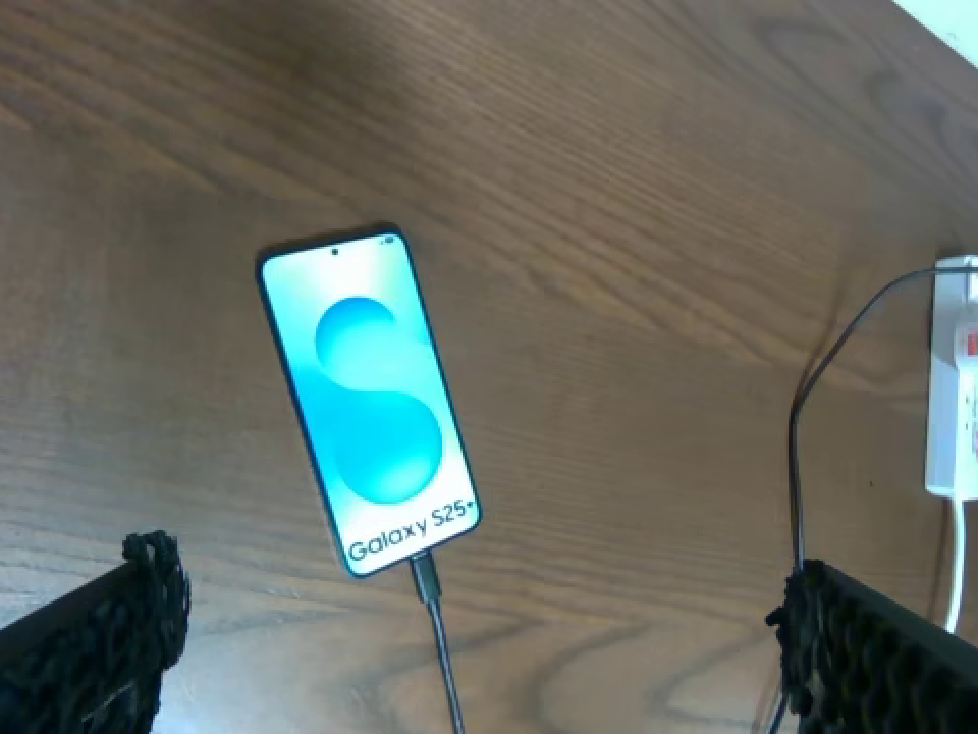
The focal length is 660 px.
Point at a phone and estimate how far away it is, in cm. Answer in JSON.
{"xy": [337, 278], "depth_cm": 31.1}
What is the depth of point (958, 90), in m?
0.609
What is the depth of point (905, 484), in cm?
53.5
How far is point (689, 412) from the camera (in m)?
0.426
